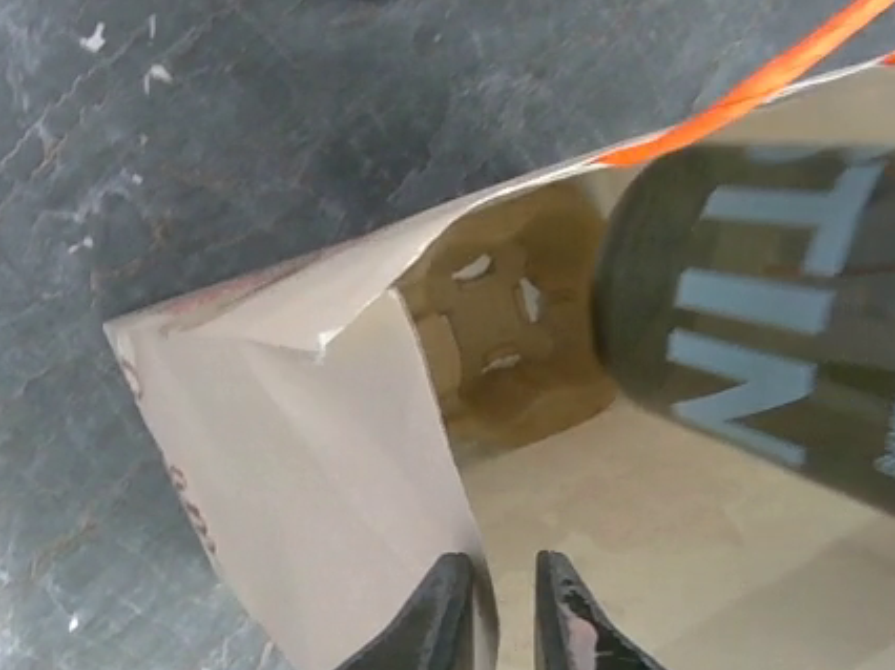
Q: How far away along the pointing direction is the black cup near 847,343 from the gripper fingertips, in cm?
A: Counting only the direction the gripper points, the black cup near 847,343 is ahead of the jaw tips by 4.6 cm.
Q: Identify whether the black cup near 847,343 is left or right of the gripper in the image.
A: From the hand's current position, the black cup near 847,343 is to the right.
